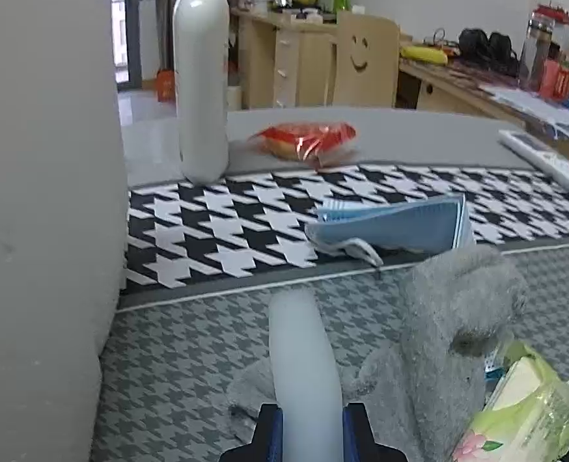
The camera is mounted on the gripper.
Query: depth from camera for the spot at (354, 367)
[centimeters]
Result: 15.8 cm.
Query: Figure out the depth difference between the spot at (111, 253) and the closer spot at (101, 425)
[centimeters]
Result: 4.3 cm.
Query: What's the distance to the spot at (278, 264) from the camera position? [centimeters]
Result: 22.3 cm.
